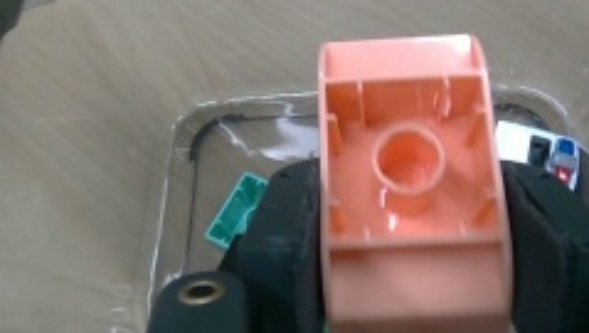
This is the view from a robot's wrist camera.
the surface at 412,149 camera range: 99 millimeters
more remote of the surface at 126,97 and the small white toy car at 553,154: The surface at 126,97
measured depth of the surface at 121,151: 272 millimeters
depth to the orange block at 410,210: 93 millimeters
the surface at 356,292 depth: 86 millimeters
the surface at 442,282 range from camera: 84 millimeters
